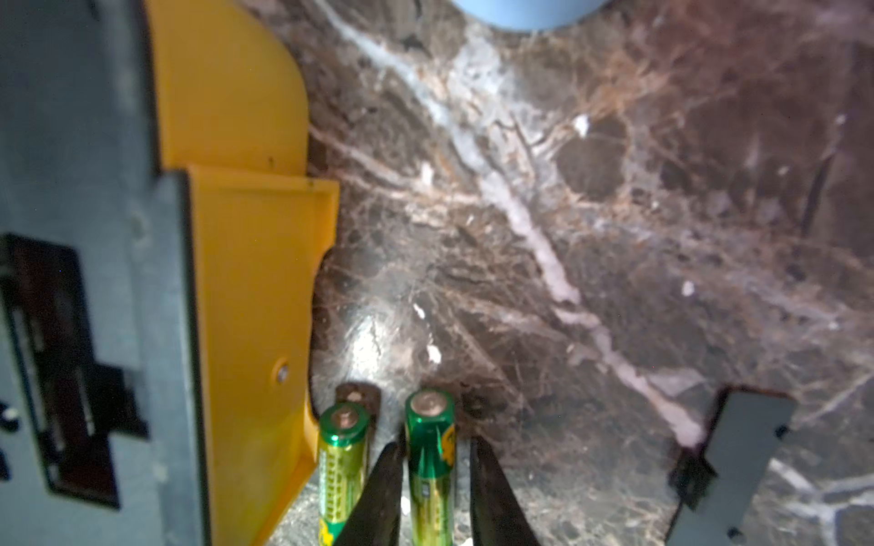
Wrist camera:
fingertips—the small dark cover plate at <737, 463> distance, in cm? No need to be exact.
From the fingertips, the distance to the small dark cover plate at <737, 463> comes to 9cm.
